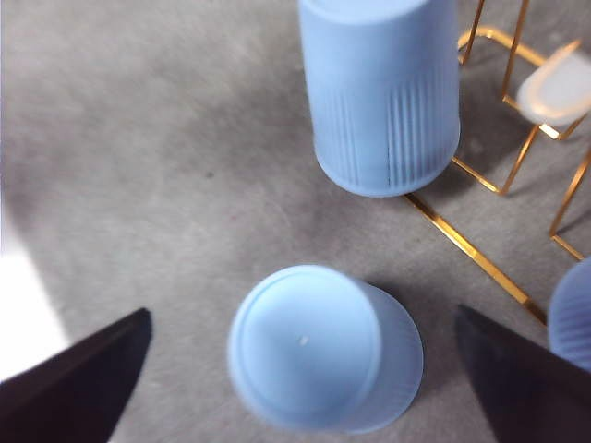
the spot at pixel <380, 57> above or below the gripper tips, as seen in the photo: Above.
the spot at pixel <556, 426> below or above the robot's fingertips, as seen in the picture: Below.
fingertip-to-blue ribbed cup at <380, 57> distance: 9.9 cm.
